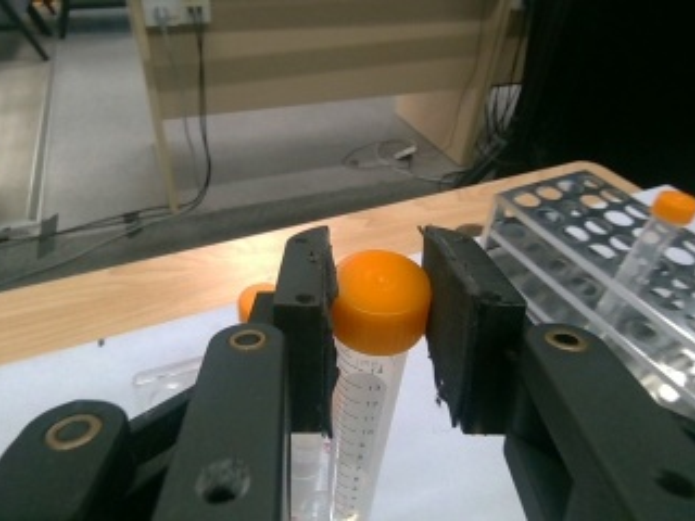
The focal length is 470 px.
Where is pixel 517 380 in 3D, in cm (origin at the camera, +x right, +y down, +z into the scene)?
(2.7, 1.9, 7.5)

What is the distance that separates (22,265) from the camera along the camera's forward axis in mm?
1345

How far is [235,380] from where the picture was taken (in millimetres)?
61

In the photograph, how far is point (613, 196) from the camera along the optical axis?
379mm

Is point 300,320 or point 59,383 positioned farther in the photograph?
point 59,383

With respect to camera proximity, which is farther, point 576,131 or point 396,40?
point 396,40

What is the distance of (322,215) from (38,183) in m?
1.074

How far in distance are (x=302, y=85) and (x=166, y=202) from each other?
63.4 cm

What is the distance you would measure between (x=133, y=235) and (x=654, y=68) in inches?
59.17

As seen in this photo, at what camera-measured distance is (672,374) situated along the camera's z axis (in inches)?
11.03

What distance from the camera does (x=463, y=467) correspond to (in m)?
0.273

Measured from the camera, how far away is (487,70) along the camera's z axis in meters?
1.642

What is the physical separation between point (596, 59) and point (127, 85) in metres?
2.243

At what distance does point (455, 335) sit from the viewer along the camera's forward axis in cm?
8.3

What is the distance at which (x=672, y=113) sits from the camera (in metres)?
1.107

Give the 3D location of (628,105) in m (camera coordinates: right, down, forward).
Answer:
(0.706, -0.390, 1.208)

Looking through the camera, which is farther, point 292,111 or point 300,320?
point 292,111
